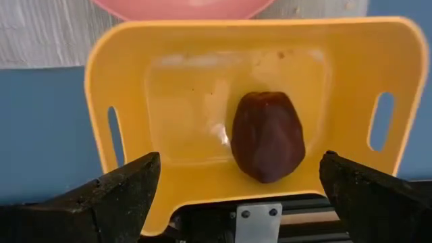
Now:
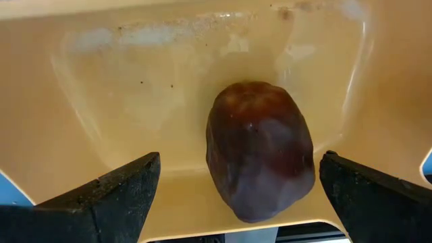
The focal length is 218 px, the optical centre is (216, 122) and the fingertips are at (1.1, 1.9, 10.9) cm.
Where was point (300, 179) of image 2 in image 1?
[296, 150]
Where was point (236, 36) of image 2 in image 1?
[253, 65]
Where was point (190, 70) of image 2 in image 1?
[224, 85]
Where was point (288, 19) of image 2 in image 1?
[283, 58]
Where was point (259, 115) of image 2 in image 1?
[271, 101]
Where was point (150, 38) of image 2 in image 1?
[203, 63]
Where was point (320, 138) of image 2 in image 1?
[308, 137]
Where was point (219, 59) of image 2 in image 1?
[243, 79]
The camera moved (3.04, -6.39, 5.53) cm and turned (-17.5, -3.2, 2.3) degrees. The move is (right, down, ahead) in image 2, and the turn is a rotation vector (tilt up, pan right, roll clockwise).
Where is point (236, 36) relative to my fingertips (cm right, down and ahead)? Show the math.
Match in image 1: (253, 65)
Lens distortion: small
Without the rotation = (253, 65) rotated by (17.5, 3.2, -2.3) degrees = (268, -18)
Disparity in y = -18 − 36 = -54 px
Pixels from centre = -18 − 122 = -140 px
Depth = (focal length × move down − pixels from centre × move ahead) / disparity = (218 × (-6.39) − (-140) × 5.53) / (-54) = (-1393.02 − (-774.2)) / (-54) = -618.82 / (-54) = 11.5 cm
Right of the camera = (x − centre x) × depth / focal length = (236 − 216) × 11.5 / 218 = 1.1 cm
Down from the camera = (y − centre y) × depth / focal length = (36 − 122) × 11.5 / 218 = -4.5 cm
Offset = (right, down, depth) − fingertips = (1.1, -4.5, 11.5) − (1.1, 1.9, 10.9) = (0.0, -6.4, 0.6) cm
Between the fingers? no
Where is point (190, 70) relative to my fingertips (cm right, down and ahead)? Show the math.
Match in image 1: (224, 85)
Lens distortion: small
Without the rotation = (224, 85) rotated by (17.5, 3.2, -2.3) degrees = (235, 9)
Disparity in y = 9 − 70 = -61 px
Pixels from centre = 9 − 122 = -113 px
Depth = (focal length × move down − pixels from centre × move ahead) / disparity = (218 × (-6.39) − (-113) × 5.53) / (-61) = (-1393.02 − (-624.89)) / (-61) = -768.13 / (-61) = 12.6 cm
Right of the camera = (x − centre x) × depth / focal length = (190 − 216) × 12.6 / 218 = -1.5 cm
Down from the camera = (y − centre y) × depth / focal length = (70 − 122) × 12.6 / 218 = -3.0 cm
Offset = (right, down, depth) − fingertips = (-1.5, -3.0, 12.6) − (1.1, 1.9, 10.9) = (-2.6, -4.9, 1.7) cm
Between the fingers? no
